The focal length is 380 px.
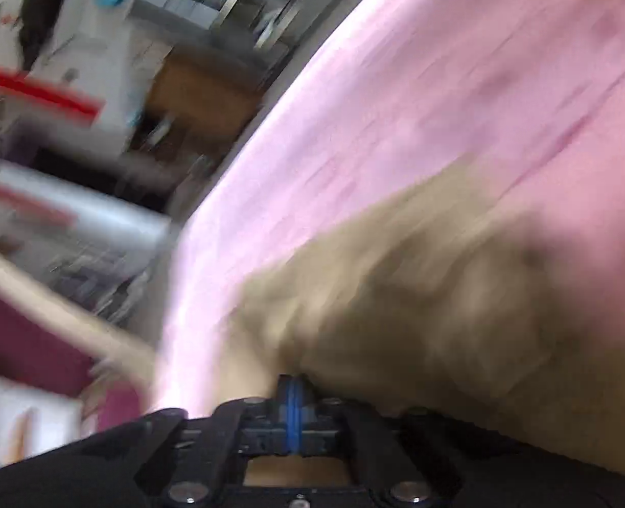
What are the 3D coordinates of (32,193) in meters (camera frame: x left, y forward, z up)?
(2.645, 2.873, 0.652)

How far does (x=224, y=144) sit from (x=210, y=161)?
16.9 centimetres

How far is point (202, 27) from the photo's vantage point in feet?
5.799

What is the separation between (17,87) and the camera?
1.987 m

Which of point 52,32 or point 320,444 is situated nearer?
point 320,444

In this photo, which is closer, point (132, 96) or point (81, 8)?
point (81, 8)

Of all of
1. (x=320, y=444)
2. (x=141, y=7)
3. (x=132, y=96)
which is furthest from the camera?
(x=132, y=96)

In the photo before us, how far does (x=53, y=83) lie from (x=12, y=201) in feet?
4.994

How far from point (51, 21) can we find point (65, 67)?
1.582ft

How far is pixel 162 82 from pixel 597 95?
2.200m

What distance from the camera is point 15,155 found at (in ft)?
8.913

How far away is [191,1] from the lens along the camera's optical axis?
1655mm

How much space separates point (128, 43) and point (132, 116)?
1.912 feet

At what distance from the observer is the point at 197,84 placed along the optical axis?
190.8 cm

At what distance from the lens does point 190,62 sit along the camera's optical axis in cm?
185.9

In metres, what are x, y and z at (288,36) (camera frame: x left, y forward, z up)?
(0.124, 1.910, 1.251)

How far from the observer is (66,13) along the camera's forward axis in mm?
1554

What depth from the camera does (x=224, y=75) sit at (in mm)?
1955

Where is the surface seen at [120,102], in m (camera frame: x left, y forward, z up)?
(1.324, 2.282, 1.098)

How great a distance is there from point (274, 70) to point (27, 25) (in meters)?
1.605

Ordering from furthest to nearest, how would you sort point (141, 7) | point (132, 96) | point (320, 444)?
point (132, 96) → point (141, 7) → point (320, 444)

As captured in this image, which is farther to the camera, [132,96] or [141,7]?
[132,96]

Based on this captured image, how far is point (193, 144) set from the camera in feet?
7.346
